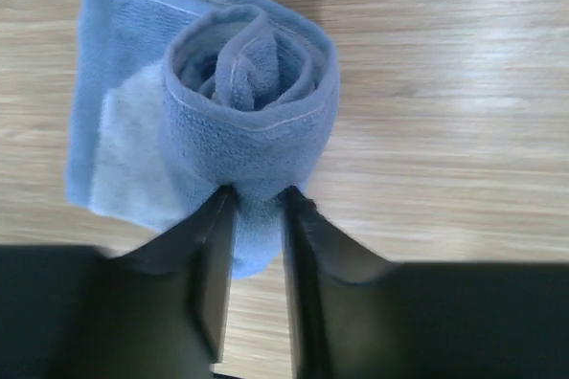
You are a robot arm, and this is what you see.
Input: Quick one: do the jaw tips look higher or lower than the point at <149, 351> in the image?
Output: The jaw tips are higher in the image.
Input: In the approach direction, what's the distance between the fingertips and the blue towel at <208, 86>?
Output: 28 mm or so.
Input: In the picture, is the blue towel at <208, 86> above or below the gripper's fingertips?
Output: In the picture, the blue towel at <208, 86> is above the gripper's fingertips.
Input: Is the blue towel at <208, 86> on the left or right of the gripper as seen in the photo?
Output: The answer is left.
